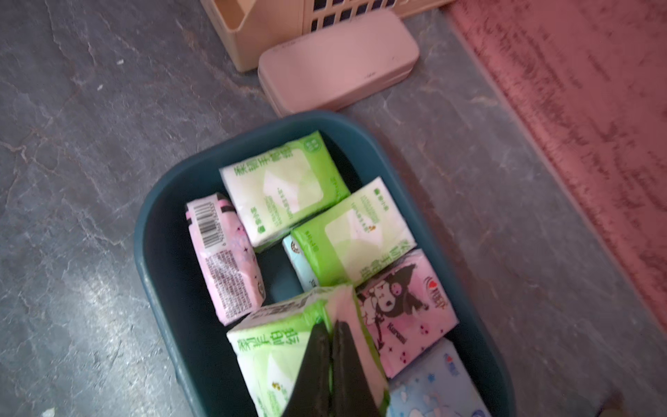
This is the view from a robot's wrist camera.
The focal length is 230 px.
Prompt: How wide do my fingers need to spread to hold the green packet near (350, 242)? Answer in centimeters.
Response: I'd put it at 5.0 cm.

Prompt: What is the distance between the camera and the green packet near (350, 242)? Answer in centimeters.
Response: Its depth is about 15.4 cm.

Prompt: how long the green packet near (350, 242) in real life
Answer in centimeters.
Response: 7.0 cm or so.

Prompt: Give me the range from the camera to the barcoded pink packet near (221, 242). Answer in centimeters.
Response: Its depth is about 14.3 cm.

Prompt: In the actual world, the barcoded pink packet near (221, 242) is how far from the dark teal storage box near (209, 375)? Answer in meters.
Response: Looks like 0.067 m.

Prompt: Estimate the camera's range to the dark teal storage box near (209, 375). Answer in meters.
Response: I'd say 0.127 m.

